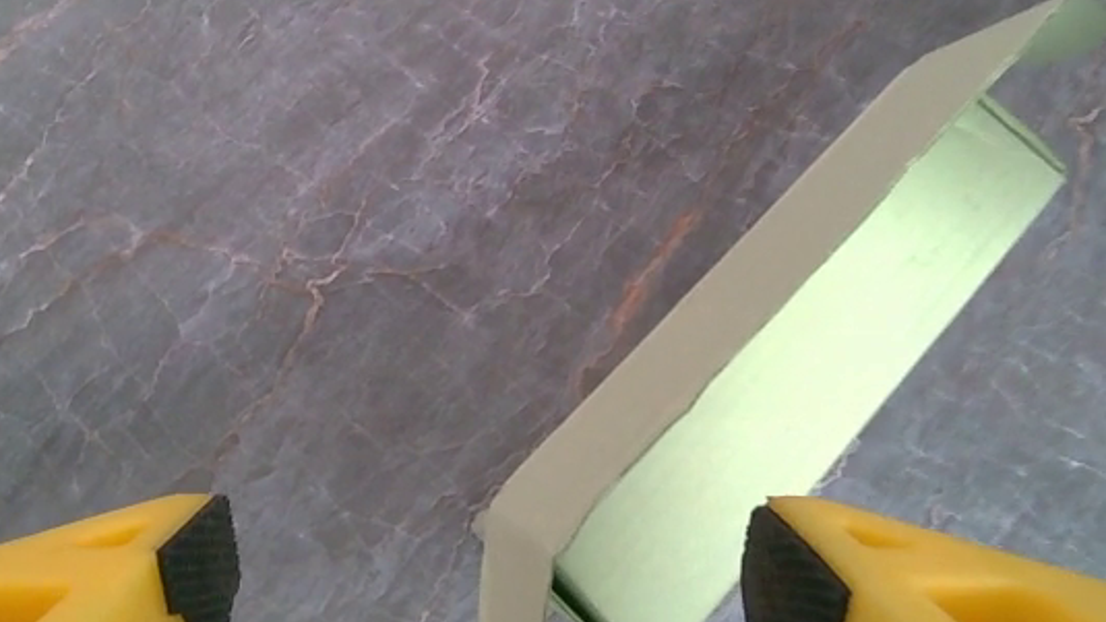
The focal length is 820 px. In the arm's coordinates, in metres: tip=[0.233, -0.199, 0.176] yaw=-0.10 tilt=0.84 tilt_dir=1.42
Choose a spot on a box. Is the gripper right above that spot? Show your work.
Box: at (801, 335)
Spot straight below the gripper: (467, 552)
Gap right in the picture ≈ 0.068 m
Gap up in the picture ≈ 0.041 m
Picture right, in the arm's axes = (cos(yaw), sin(yaw)) = (cos(-0.10), sin(-0.10)) = (0.995, -0.100)
Picture up, in the arm's axes = (-sin(yaw), cos(yaw)) = (0.100, 0.995)
Move = gap right × picture right + gap up × picture up = 0.068 × (0.995, -0.100) + 0.041 × (0.100, 0.995) = (0.072, 0.034) m
New position = tip + move = (0.233, -0.199) + (0.072, 0.034) = (0.305, -0.165) m
Length of the move = √(0.072² + 0.034²) = 0.080 m
Lined up (within 0.02 m)? 0.080 ≥ 0.02, so no
